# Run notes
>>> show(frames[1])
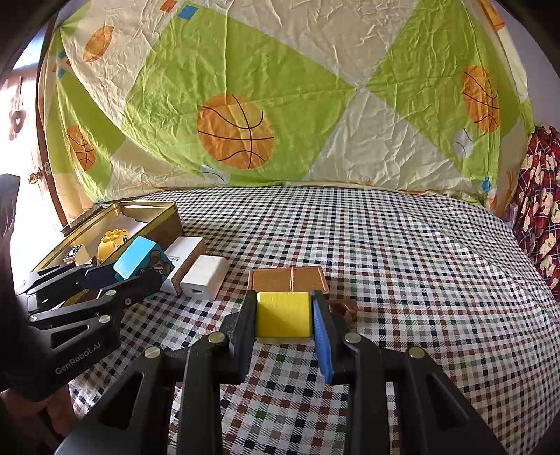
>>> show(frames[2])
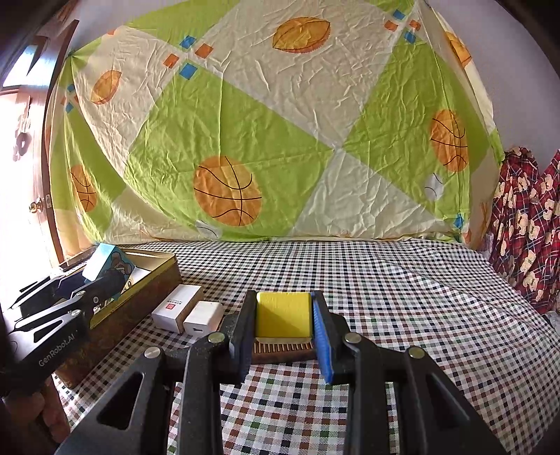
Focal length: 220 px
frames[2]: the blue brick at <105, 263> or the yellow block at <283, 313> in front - the yellow block
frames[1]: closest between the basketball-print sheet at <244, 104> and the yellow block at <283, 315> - the yellow block
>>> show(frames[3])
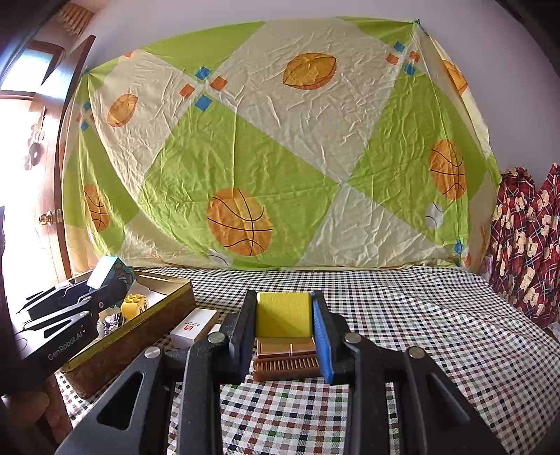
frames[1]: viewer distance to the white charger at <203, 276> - 20.3 cm
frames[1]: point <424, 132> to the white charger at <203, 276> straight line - 44.9 cm
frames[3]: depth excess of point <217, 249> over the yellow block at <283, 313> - 40.6 cm
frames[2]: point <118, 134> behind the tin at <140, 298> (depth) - 14.8 cm
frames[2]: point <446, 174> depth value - 39.1 cm
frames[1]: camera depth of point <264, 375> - 13.7 cm
